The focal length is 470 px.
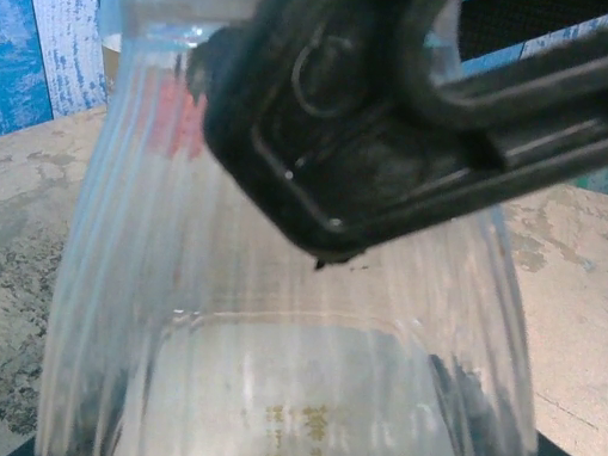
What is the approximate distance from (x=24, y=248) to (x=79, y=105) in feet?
1.081

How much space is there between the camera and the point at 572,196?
53.2cm

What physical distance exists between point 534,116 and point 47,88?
2.042 ft

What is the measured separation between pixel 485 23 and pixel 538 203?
1.537 ft

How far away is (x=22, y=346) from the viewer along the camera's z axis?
0.840 feet

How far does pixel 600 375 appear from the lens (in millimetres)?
297

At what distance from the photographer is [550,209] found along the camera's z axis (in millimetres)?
494

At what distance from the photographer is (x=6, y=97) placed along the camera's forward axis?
50.1 cm

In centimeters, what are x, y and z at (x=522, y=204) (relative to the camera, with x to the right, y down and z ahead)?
(22.9, -2.5, 49.8)

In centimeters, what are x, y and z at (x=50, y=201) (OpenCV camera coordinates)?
(-21.8, -2.3, 39.0)

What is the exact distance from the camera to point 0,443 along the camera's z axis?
20.9cm

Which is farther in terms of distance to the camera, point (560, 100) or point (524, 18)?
point (524, 18)

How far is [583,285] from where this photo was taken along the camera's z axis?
0.381 metres

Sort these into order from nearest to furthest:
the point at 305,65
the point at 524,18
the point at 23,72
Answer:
the point at 305,65 → the point at 524,18 → the point at 23,72

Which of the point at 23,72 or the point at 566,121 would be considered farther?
the point at 23,72

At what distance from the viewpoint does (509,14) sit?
0.289 feet
